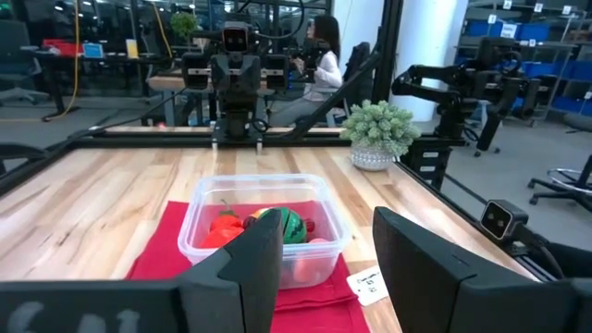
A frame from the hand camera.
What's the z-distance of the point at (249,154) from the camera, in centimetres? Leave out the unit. 72.0
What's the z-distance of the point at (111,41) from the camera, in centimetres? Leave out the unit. 368.8
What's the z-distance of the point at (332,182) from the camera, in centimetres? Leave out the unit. 59.3
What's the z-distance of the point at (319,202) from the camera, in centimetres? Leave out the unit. 41.2
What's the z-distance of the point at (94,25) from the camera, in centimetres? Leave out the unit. 361.8
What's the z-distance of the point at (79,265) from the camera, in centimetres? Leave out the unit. 33.9
